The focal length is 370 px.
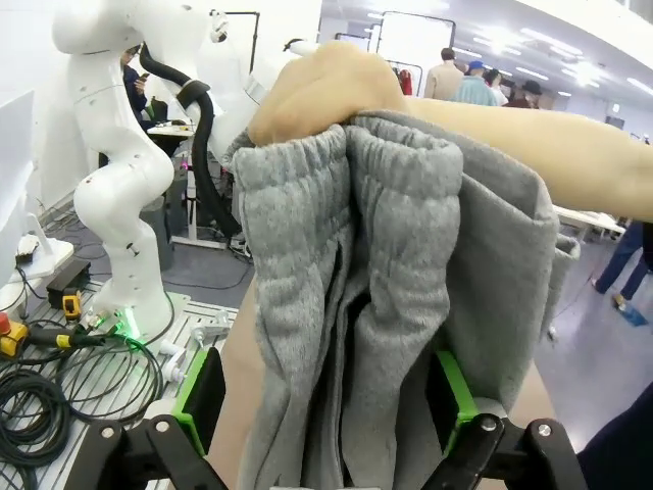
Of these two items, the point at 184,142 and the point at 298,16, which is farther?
the point at 298,16

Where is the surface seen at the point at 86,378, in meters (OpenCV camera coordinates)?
(-0.495, 0.254, 0.616)

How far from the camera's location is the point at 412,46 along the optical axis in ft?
12.401

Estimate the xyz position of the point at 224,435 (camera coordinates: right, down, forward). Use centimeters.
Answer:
(-13.7, 24.1, 44.1)

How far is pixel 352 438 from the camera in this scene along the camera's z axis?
4.17 inches

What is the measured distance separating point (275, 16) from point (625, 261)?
389.7cm

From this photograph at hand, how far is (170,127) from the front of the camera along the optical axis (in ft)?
7.349

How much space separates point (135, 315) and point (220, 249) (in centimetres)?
192.5

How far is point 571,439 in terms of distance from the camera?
4.478 ft

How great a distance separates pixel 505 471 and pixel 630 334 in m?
3.139

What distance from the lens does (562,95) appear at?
4608mm

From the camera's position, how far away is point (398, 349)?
93 millimetres

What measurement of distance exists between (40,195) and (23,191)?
227.7cm

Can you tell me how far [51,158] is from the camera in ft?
8.042

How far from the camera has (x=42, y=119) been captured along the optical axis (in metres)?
2.214

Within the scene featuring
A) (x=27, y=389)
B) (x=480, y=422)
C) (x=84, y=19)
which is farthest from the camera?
(x=27, y=389)

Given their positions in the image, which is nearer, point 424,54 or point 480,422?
point 480,422

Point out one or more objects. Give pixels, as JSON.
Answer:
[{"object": "pants", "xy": [388, 287]}]
